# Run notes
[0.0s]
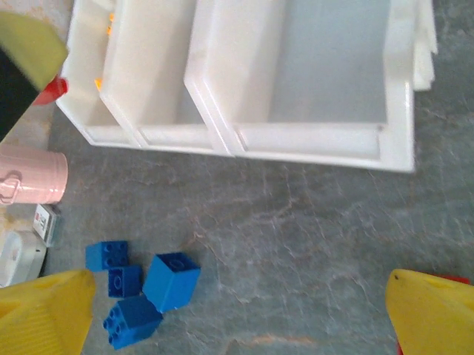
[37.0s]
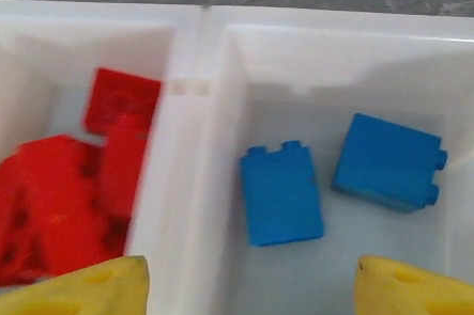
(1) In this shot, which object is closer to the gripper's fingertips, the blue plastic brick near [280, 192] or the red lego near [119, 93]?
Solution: The blue plastic brick.
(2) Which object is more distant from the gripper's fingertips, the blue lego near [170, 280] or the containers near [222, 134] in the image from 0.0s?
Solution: The blue lego.
